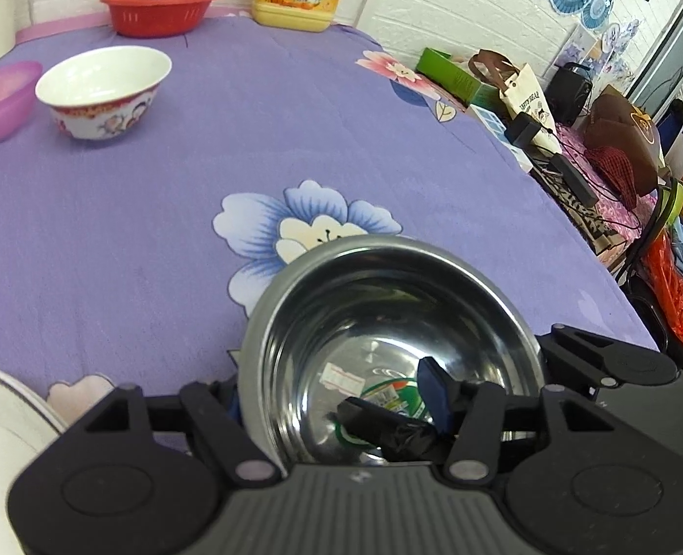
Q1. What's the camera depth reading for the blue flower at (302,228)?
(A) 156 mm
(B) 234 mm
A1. (B) 234 mm

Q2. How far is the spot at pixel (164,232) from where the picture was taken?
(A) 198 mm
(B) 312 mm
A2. (A) 198 mm

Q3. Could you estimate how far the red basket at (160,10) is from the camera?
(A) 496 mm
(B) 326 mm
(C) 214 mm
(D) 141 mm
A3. (B) 326 mm

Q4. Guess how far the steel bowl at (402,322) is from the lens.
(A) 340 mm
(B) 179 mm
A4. (B) 179 mm

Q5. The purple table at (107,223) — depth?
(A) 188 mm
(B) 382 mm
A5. (A) 188 mm

